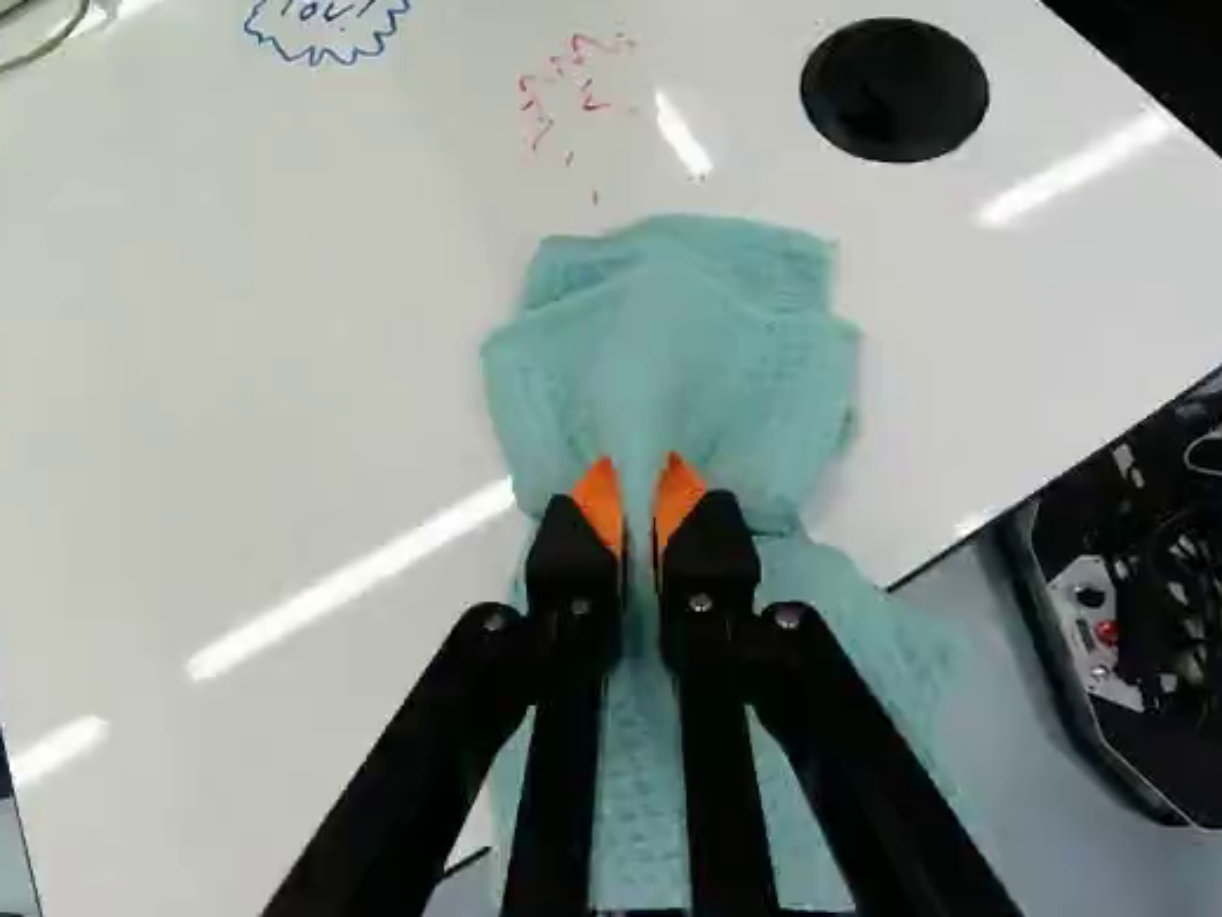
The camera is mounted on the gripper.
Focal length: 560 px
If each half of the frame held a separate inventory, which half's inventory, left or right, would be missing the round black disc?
left
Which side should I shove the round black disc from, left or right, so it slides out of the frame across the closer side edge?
left
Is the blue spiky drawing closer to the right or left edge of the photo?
left
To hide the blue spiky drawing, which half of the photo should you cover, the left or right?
left
